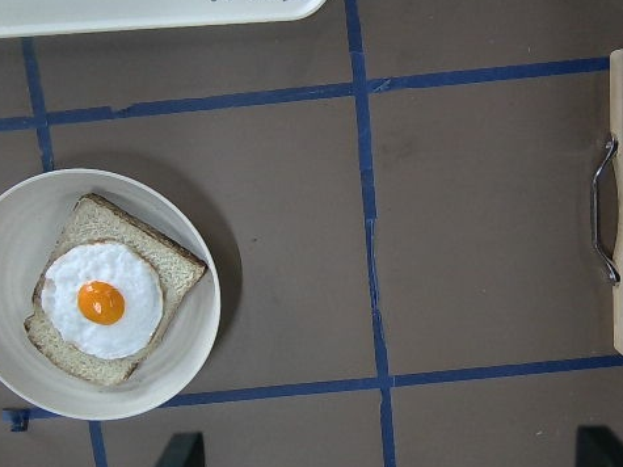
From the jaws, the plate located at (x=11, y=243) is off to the left as seen in the photo.
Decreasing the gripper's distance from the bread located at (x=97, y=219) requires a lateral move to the left.
